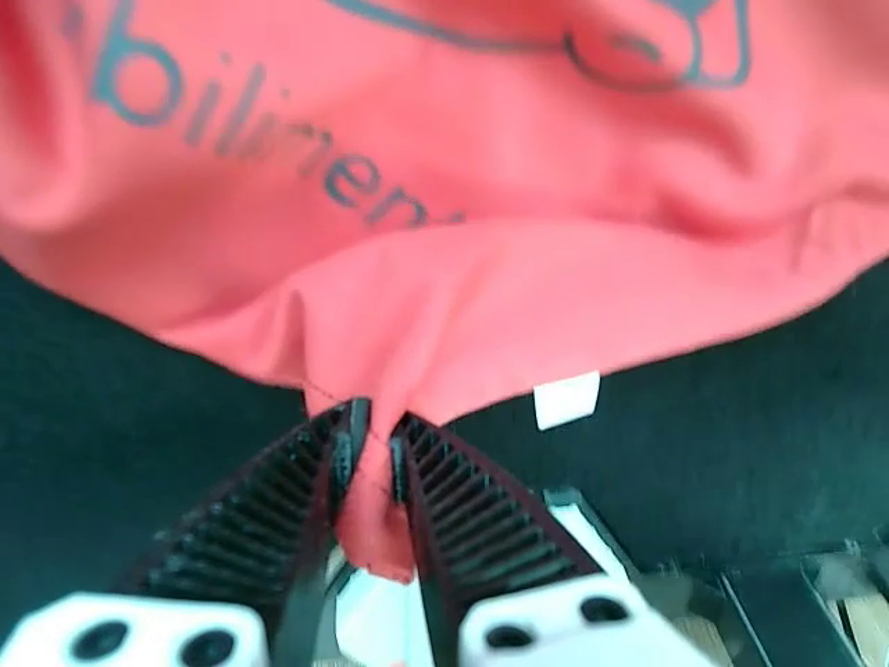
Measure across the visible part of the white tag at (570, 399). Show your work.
Physical size ≈ 1.8 cm
Edge pixels: (535, 409), (598, 393)
Size in the image = √((598 - 535)² + (409 - 393)²) = 65 px
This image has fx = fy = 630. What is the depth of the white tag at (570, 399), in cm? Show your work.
Distance from the camera = focal length × physical size / size in the image = 630 × 1.8 / 65 = 17.4 cm
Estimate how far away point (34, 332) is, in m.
0.169
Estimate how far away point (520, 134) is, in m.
0.147
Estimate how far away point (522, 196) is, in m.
0.151
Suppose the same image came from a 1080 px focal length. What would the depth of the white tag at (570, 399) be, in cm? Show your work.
Distance from the camera = focal length × physical size / size in the image = 1080 × 1.8 / 65 = 29.9 cm
